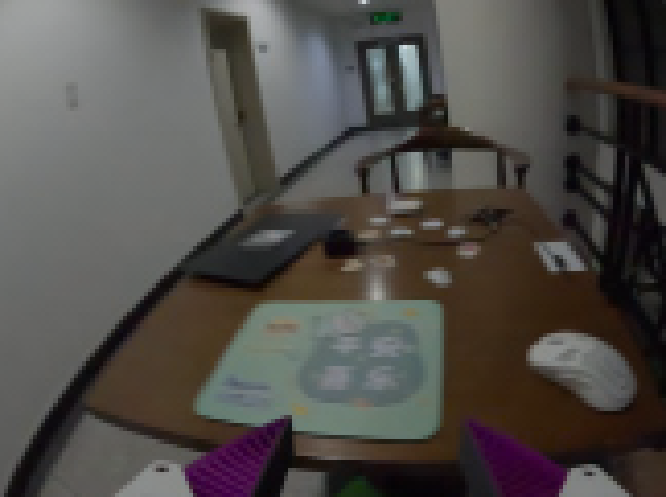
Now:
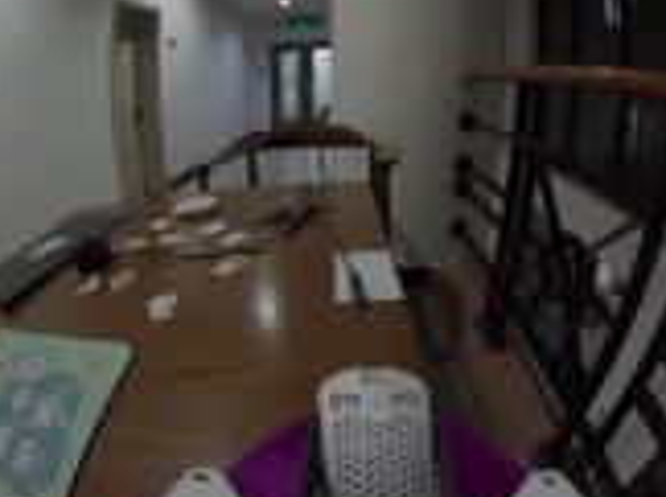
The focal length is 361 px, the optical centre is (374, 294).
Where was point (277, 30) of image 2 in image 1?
[359, 28]
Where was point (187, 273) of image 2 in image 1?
[436, 255]
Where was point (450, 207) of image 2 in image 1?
[562, 200]
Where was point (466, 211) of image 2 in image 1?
[576, 203]
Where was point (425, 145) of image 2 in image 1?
[539, 146]
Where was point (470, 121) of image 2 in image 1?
[575, 124]
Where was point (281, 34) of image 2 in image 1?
[364, 32]
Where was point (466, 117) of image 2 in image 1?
[571, 121]
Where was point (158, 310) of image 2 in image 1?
[437, 278]
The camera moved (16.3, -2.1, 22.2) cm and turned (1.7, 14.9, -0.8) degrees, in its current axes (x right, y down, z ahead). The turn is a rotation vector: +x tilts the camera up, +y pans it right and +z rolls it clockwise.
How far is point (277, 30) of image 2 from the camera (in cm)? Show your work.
Same point in image 1: (359, 28)
Lens distortion: too large to triangulate
Estimated depth ~ 511.3 cm
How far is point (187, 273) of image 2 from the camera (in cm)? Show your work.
Same point in image 1: (436, 255)
Lens distortion: too large to triangulate
Estimated depth ~ 36.2 cm
